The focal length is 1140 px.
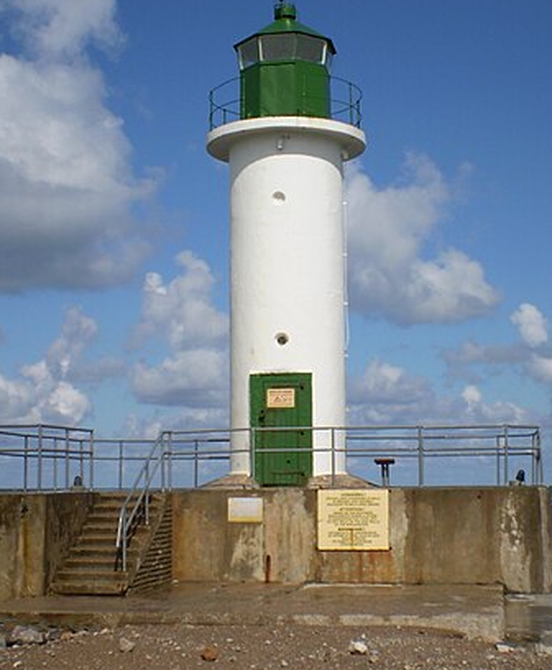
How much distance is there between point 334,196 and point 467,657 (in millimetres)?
9817

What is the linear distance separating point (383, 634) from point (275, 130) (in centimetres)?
954

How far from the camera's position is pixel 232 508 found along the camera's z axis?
16055 mm

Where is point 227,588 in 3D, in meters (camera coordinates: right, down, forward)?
(-0.64, 3.38, 15.21)

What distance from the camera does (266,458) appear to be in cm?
1820

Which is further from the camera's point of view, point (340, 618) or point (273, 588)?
point (273, 588)

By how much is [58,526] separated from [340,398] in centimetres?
546

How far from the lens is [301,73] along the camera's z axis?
753 inches

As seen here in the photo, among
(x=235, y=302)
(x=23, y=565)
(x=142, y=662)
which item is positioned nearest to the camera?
(x=142, y=662)

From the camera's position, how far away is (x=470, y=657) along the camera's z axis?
11.0 m

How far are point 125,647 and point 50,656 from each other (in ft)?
2.52

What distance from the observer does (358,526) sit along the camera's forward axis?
51.2 ft

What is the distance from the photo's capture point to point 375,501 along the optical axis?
1560cm

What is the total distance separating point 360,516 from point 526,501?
7.50 ft

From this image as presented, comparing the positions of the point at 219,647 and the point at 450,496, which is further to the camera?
the point at 450,496

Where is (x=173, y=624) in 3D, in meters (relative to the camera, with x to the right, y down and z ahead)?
(-1.13, 3.19, 12.62)

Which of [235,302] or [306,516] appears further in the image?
[235,302]

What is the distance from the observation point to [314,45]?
19459mm

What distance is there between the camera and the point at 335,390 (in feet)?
60.8

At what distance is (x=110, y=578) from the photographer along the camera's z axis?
14696mm

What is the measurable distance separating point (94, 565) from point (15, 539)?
1.08 m

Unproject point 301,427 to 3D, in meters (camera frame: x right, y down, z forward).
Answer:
(0.39, 1.43, 17.55)

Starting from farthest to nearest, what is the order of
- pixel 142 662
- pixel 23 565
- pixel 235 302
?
pixel 235 302
pixel 23 565
pixel 142 662
